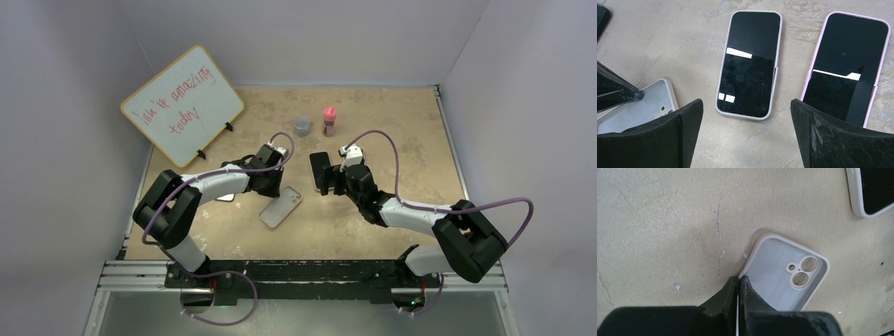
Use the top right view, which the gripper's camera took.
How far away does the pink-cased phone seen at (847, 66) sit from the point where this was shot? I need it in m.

0.180

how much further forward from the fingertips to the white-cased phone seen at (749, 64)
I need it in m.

0.068

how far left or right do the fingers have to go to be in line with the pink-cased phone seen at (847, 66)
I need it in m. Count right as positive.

0.120

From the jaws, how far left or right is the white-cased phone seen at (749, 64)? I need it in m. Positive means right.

0.003

